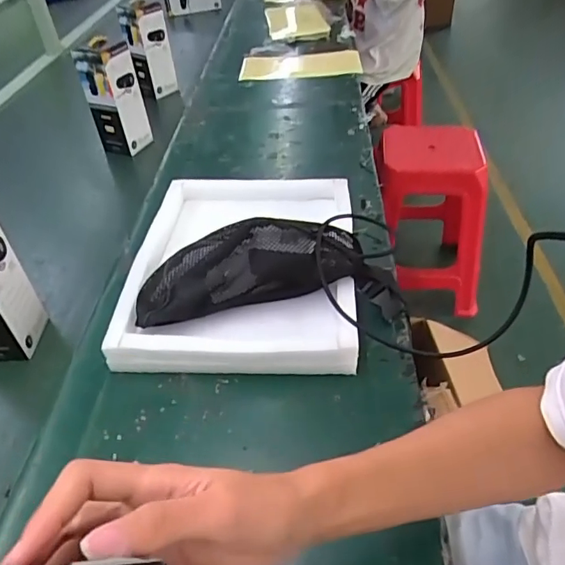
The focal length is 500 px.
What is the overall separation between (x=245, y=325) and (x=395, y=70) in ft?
5.623

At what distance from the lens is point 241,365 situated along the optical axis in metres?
0.559

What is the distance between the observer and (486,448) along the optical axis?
1.243ft

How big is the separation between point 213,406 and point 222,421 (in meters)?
0.020

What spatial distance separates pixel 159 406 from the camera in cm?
55.0

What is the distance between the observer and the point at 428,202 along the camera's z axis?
1747 millimetres

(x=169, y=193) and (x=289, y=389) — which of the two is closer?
(x=289, y=389)

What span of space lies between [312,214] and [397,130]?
35.62 inches

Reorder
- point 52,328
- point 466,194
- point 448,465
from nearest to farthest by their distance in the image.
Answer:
point 448,465
point 52,328
point 466,194

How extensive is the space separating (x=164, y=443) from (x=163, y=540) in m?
0.292

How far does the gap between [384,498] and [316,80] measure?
48.99 inches

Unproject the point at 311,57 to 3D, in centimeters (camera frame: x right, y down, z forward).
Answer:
(8.6, -66.8, 149.1)

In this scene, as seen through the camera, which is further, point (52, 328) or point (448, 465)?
point (52, 328)

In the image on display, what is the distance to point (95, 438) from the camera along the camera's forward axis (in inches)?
20.50

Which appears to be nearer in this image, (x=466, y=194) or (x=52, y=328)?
(x=52, y=328)

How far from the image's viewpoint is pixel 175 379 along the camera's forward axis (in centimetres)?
57.6

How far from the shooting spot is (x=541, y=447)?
38.5 centimetres

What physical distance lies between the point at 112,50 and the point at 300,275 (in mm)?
665

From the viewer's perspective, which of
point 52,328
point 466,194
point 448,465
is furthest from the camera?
point 466,194

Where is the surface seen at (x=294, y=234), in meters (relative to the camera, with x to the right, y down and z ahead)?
(0.014, -0.058, 0.601)

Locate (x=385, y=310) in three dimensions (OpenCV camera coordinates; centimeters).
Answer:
(12.5, 3.4, 60.6)

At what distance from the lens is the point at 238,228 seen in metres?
0.600

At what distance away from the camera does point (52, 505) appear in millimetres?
242
